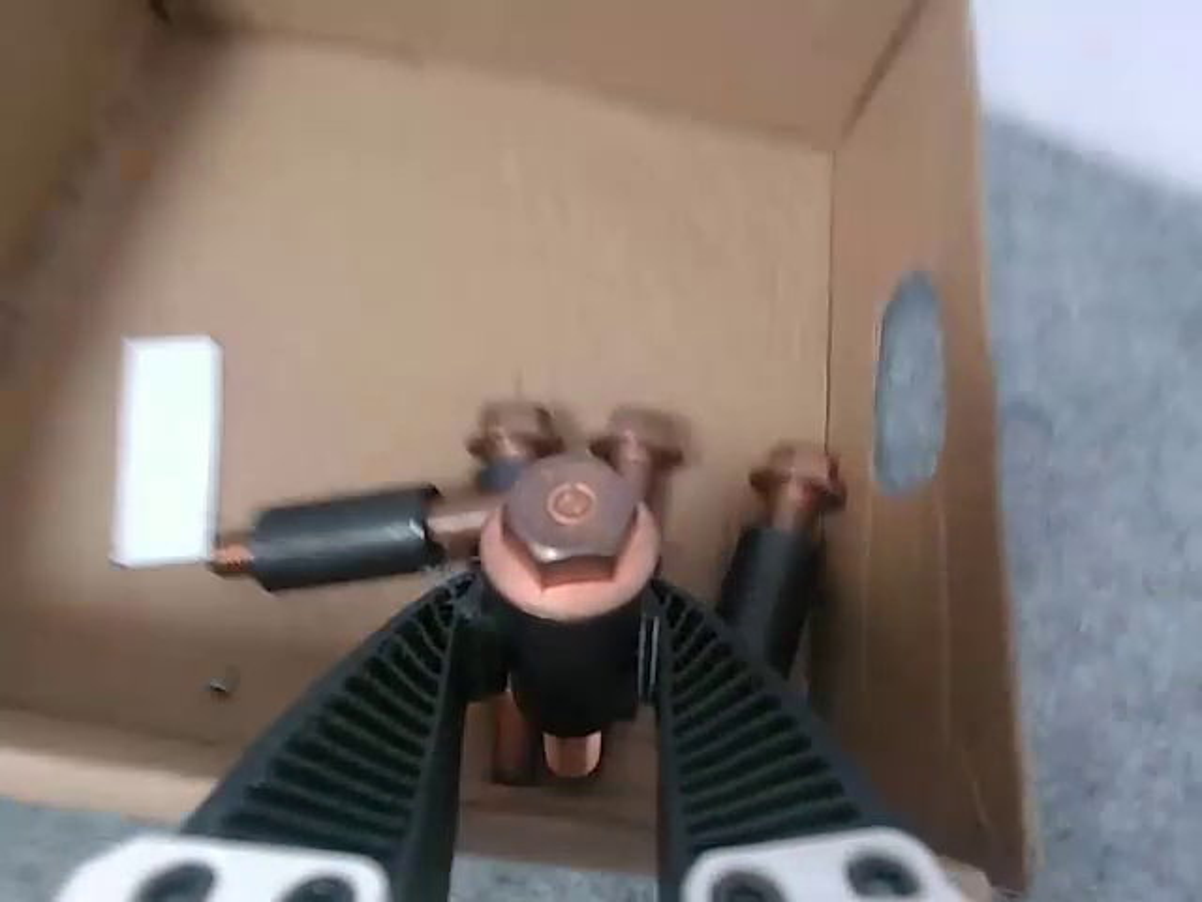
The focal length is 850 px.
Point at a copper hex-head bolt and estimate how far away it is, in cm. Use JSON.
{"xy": [570, 534], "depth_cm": 11.1}
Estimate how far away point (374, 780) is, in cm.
9.0
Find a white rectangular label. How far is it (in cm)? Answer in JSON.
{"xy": [164, 446], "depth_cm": 20.8}
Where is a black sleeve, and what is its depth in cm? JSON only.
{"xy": [564, 669], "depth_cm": 12.0}
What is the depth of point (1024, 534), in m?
0.219
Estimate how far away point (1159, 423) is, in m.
0.239
